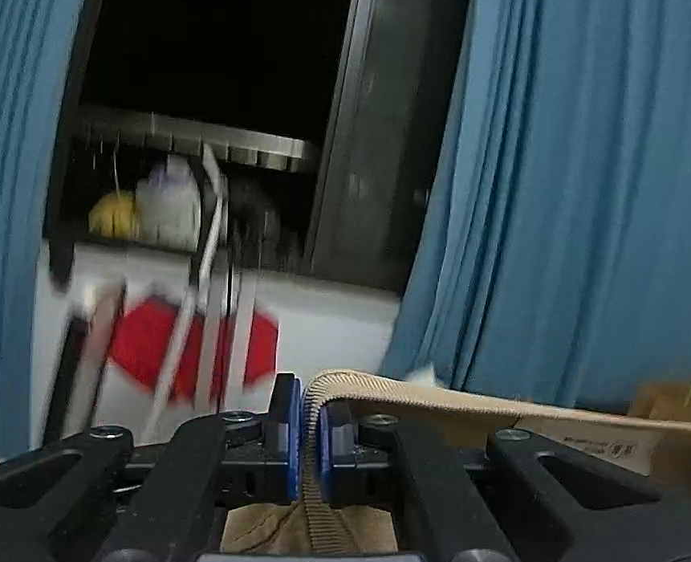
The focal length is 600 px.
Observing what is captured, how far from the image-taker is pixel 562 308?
6.336 feet

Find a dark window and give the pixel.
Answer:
(223, 10)

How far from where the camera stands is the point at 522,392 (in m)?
1.953

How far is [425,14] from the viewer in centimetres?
199.7

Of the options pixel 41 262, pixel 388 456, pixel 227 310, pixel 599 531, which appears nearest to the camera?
pixel 599 531

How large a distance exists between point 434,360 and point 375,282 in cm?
31.6

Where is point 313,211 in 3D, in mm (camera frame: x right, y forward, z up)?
(-111, 2095, 241)

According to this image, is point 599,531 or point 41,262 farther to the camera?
point 41,262

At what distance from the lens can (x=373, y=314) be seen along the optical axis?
1.941 metres

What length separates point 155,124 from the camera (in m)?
2.010

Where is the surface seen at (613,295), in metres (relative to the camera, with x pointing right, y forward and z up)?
(0.916, 1.921, -0.061)

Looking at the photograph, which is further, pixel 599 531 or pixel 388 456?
pixel 388 456

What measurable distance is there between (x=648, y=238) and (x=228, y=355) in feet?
4.858

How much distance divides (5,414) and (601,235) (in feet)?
6.622

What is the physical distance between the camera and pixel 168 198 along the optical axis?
6.576ft

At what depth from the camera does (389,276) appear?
2.002 m

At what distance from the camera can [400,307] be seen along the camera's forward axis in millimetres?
1897

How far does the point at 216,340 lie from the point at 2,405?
0.890 m

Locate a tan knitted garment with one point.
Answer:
(504, 411)
